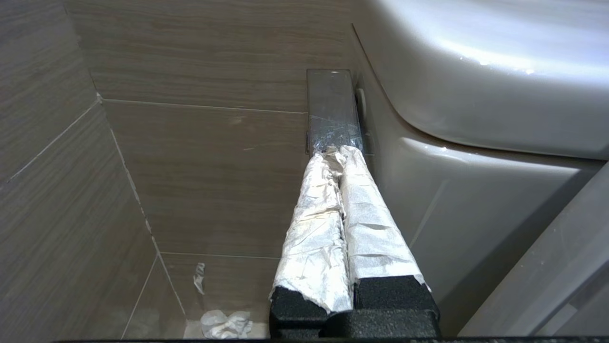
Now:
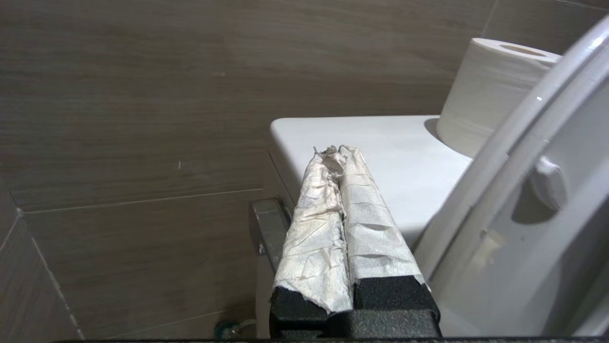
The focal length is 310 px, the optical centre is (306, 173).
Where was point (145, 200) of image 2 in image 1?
[215, 107]
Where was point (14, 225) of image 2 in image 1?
[93, 110]
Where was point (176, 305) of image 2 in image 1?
[241, 236]
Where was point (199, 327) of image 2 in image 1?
[262, 267]
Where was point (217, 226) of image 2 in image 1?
[290, 154]
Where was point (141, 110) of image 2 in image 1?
out of view
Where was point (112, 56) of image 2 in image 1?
out of view
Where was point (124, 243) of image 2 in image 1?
[193, 154]
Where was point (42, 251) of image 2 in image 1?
[119, 146]
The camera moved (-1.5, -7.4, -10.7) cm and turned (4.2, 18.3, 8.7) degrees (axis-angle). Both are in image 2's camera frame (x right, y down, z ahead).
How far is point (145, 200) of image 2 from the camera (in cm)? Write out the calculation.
Match in image 1: (215, 107)
Lens distortion: small
Corrected for the turn = (215, 107) rotated by (-4.2, -18.3, -8.7) degrees = (85, 146)
Shift in x = 85 - 145 = -60 px
Pixels from centre = 85 - 306 = -221 px
Depth = (focal length · move right - pixels from centre · move ahead) / shift = (310 · (-1.5) - (-221) · (-10.7)) / (-60) = (-465 - 2364.7) / (-60) = -2829.7 / (-60) = 47.2 cm
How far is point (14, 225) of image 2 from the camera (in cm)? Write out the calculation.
Match in image 1: (93, 110)
Lens distortion: small
Corrected for the turn = (93, 110) rotated by (-4.2, -18.3, -8.7) degrees = (-107, 169)
Shift in x = -107 - 14 = -121 px
Pixels from centre = -107 - 306 = -413 px
Depth = (focal length · move right - pixels from centre · move ahead) / shift = (310 · (-1.5) - (-413) · (-10.7)) / (-121) = (-465 - 4419.1) / (-121) = -4884.1 / (-121) = 40.4 cm
